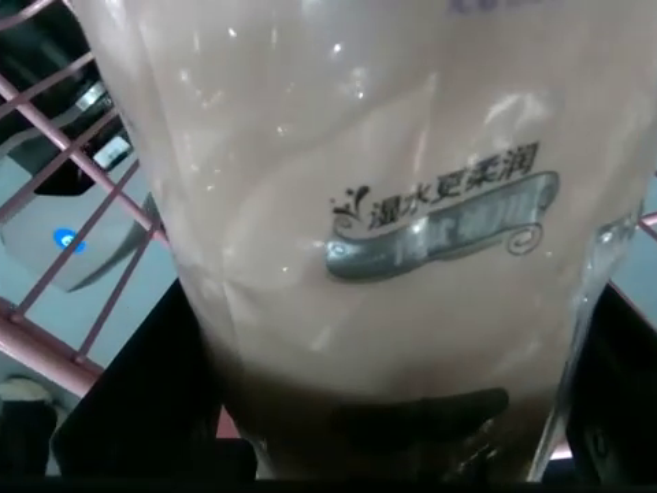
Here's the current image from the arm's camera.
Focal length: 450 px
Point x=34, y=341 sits 140 mm from the camera.
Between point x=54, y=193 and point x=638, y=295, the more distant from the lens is point x=638, y=295.
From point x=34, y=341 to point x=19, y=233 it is 748 mm.
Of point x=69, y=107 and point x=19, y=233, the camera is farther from point x=19, y=233.
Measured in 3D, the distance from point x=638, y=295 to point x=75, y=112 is 1198 mm.
